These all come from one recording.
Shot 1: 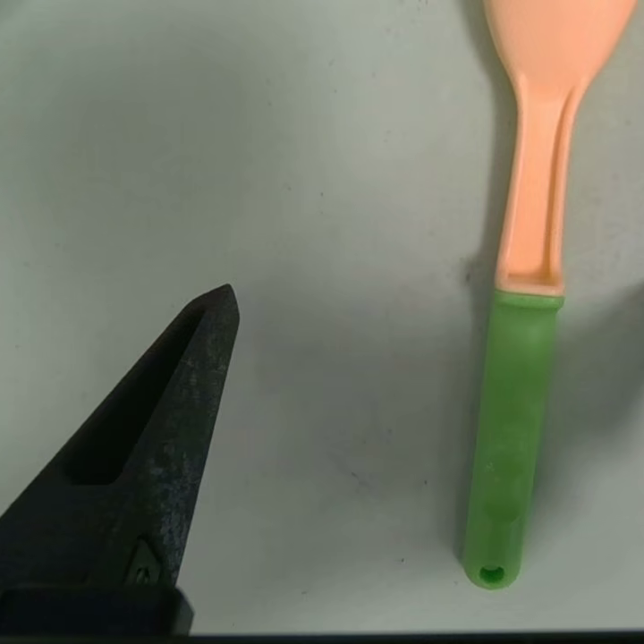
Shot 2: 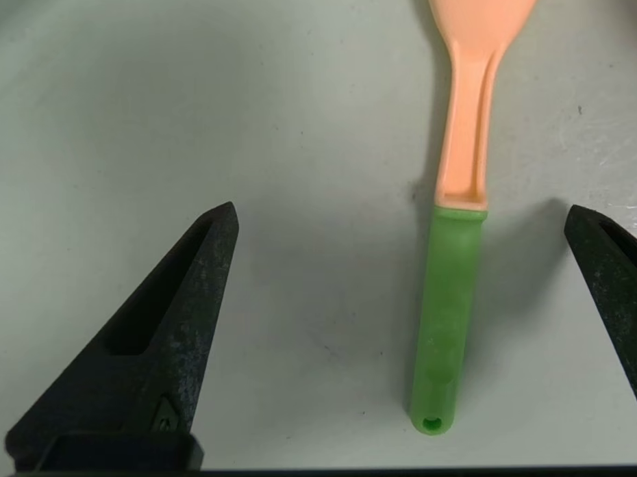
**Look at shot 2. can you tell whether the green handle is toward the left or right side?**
Right.

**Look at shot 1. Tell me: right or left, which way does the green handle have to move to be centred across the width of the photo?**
Left.

